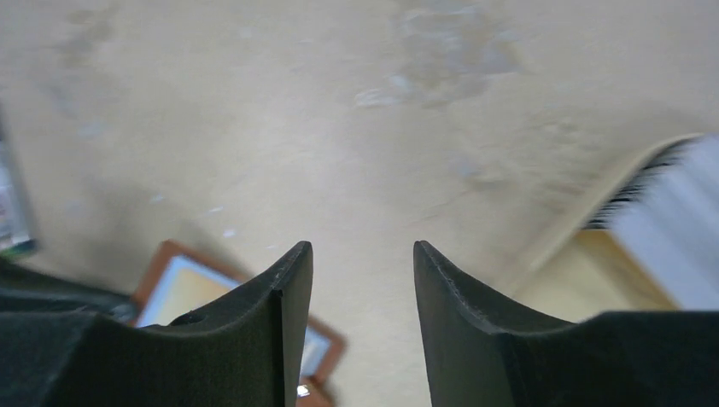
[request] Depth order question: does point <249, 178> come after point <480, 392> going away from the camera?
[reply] yes
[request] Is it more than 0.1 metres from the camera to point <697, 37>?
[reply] yes
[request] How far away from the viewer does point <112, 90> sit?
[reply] I'd say 0.313 metres.
